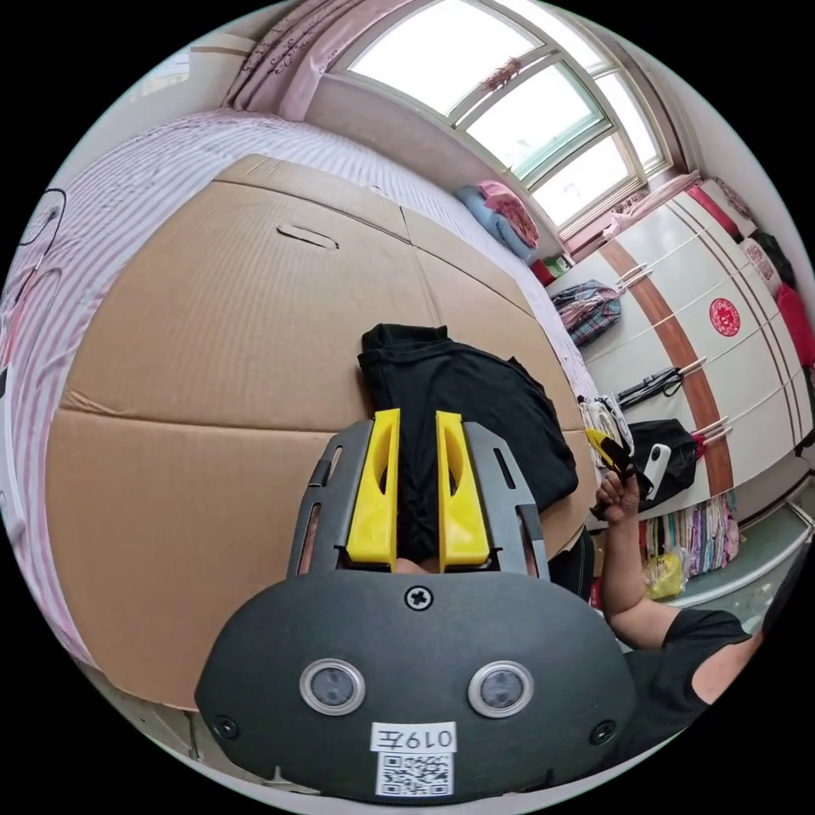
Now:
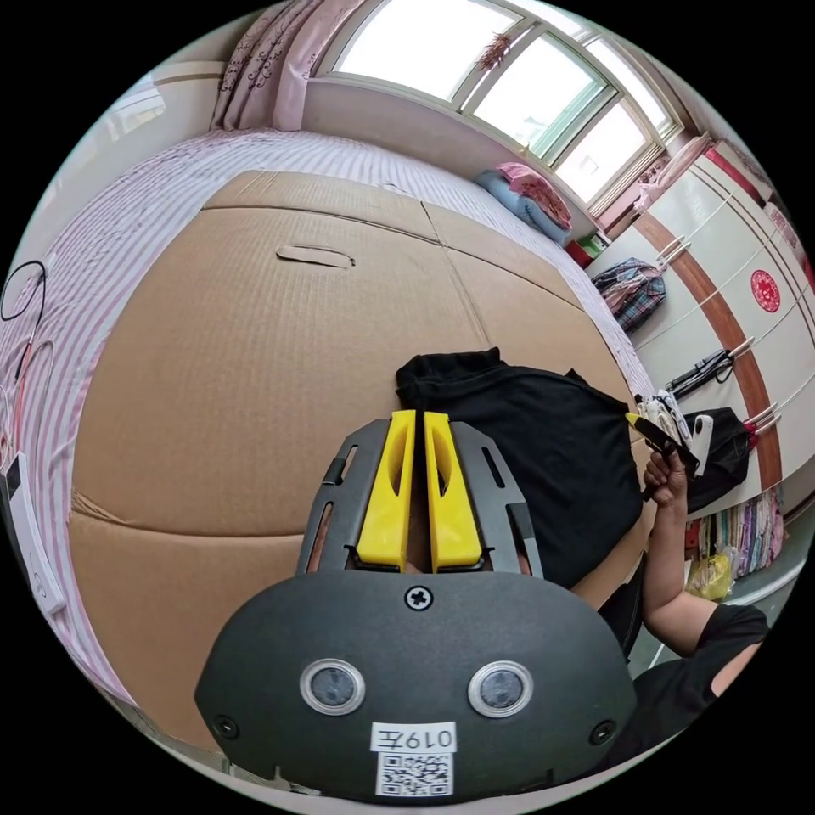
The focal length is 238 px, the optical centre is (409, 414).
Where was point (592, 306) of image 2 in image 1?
[545, 317]
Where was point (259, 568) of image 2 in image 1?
[235, 457]
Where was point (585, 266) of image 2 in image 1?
[546, 284]
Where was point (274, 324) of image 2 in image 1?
[272, 279]
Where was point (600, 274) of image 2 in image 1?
[559, 292]
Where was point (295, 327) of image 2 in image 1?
[288, 284]
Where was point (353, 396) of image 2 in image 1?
[329, 338]
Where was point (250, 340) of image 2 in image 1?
[253, 287]
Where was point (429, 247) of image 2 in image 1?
[401, 245]
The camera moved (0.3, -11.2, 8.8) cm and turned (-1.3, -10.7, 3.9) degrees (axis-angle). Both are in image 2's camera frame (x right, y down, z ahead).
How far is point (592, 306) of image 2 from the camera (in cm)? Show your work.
Same point in image 1: (545, 317)
Lens distortion: too large to triangulate
Depth ≈ 135.9 cm
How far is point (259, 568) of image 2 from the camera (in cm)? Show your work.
Same point in image 1: (235, 457)
Lens distortion: too large to triangulate
Depth ≈ 20.4 cm
